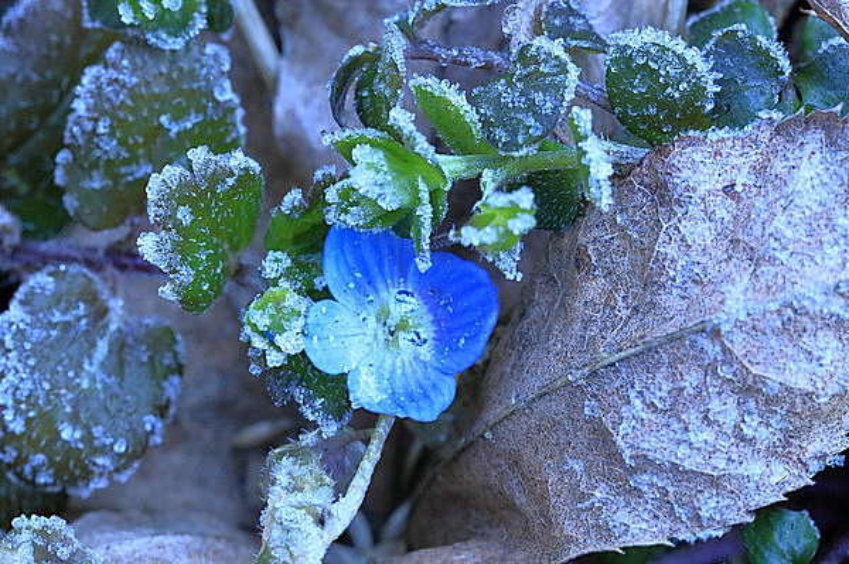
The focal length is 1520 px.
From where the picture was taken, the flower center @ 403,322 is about 7.5 cm away.
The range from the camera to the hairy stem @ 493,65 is 7.6 cm.
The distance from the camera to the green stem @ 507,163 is 7.1 cm.
